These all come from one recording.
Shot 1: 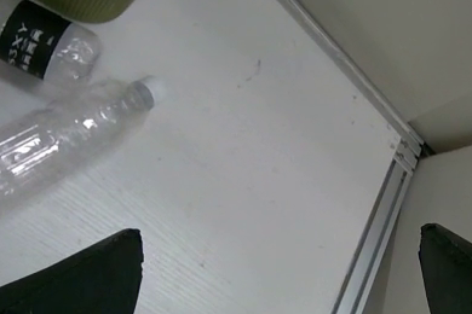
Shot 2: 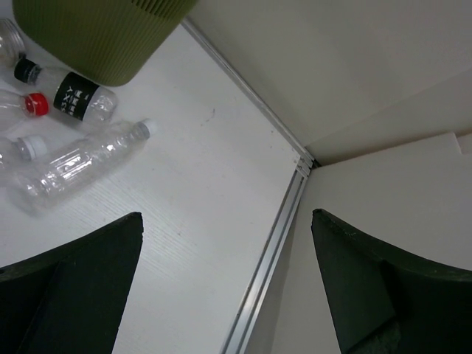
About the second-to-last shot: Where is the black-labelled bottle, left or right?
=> left
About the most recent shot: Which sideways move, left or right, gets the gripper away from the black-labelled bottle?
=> right
